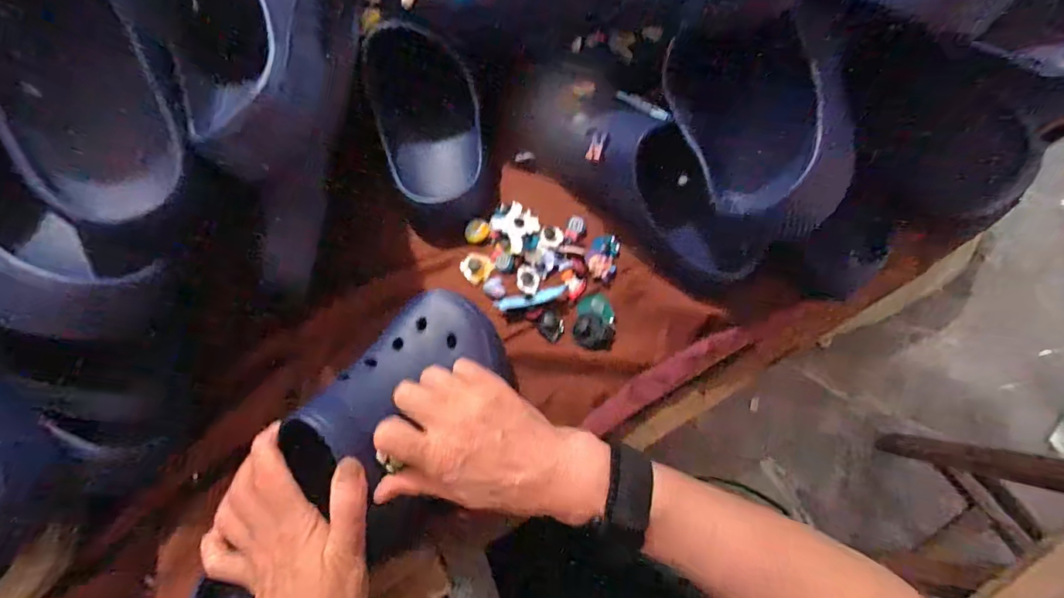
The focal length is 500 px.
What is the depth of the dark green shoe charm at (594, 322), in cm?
44.1
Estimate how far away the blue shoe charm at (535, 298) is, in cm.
44.5
